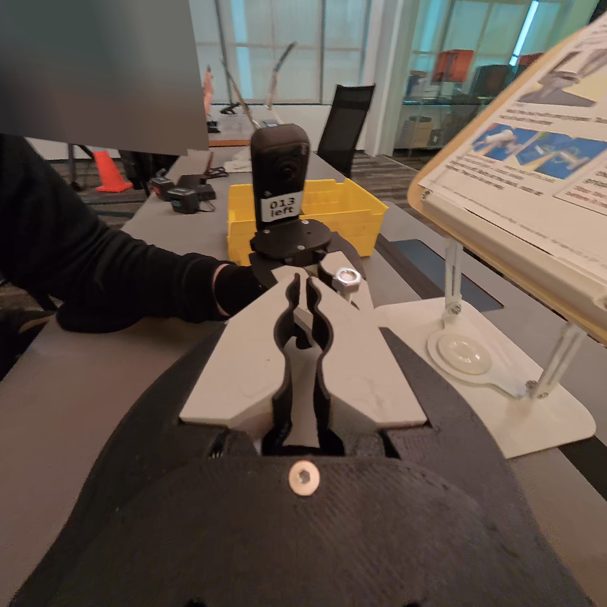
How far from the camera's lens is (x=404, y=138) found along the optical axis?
470.6 centimetres

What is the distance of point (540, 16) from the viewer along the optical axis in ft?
13.362

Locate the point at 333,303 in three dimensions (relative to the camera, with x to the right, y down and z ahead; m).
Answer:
(0.013, 0.000, 0.109)

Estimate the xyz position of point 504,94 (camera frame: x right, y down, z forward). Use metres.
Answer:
(0.225, -0.234, 0.285)

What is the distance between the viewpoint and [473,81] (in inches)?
165.37

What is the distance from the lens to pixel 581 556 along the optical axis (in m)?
0.189

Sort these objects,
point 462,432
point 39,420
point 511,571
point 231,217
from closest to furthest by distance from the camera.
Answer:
point 511,571
point 462,432
point 39,420
point 231,217

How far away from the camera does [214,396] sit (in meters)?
0.070

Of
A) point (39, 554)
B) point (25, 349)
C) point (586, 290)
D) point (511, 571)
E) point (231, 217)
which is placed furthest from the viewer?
point (231, 217)

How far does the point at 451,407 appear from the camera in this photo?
0.068 metres

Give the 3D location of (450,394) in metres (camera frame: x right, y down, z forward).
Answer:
(0.041, 0.025, 0.071)

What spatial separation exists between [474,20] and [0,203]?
252.26 inches

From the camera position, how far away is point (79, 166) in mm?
3731

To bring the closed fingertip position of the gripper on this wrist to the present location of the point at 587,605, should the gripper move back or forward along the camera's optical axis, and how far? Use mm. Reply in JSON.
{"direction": "back", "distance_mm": 114}

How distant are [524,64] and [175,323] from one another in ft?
21.704

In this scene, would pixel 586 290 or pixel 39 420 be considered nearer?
pixel 586 290

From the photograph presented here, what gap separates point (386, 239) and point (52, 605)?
633 millimetres

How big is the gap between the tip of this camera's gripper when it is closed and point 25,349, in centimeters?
44.6

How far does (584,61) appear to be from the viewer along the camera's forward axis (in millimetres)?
234

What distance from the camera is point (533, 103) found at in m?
0.253

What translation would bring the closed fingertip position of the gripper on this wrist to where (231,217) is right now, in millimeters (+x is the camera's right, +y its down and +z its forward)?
(-166, -182, 430)

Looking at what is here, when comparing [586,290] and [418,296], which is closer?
[586,290]

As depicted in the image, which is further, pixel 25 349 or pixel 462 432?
pixel 25 349

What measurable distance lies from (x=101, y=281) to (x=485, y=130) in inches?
19.72

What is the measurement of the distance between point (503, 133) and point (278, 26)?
5.314m

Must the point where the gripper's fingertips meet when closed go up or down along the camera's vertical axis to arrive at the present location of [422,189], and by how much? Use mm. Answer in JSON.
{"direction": "up", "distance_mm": 123}
